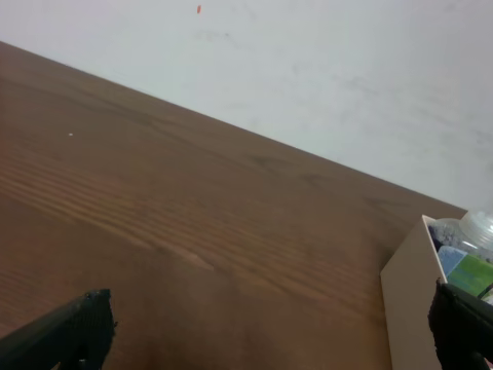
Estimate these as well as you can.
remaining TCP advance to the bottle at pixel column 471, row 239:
18 cm
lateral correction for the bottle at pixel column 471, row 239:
Right: 19 cm
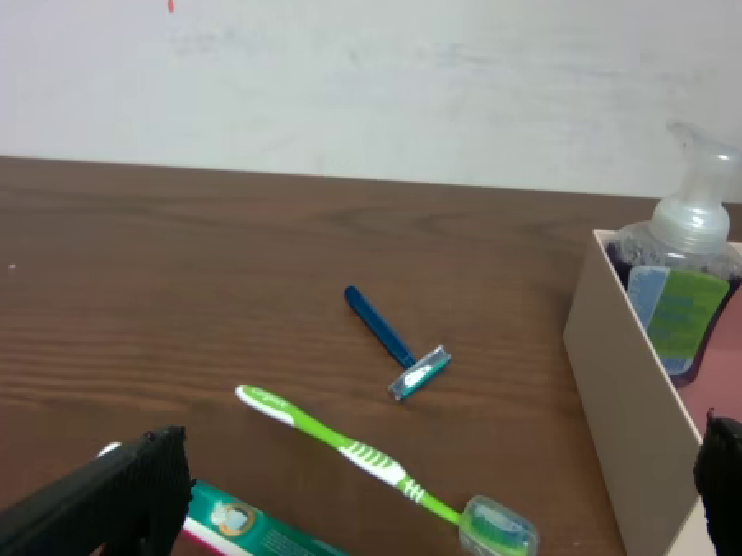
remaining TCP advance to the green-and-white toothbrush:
9 cm
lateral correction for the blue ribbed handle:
Left: 5 cm
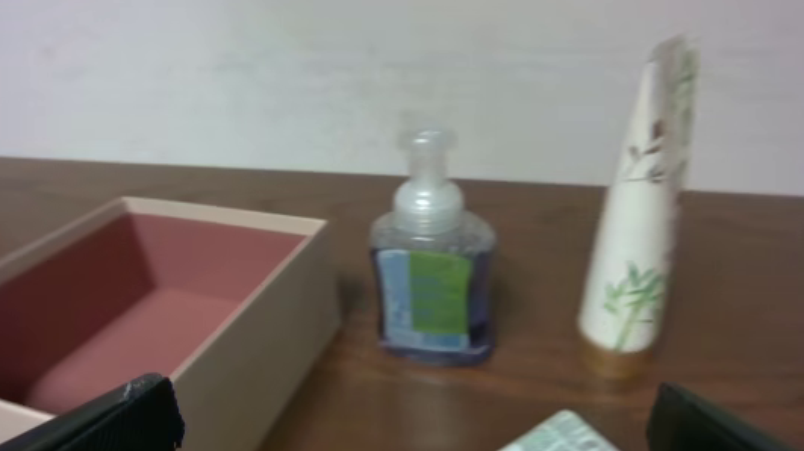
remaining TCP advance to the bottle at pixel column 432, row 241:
20 cm
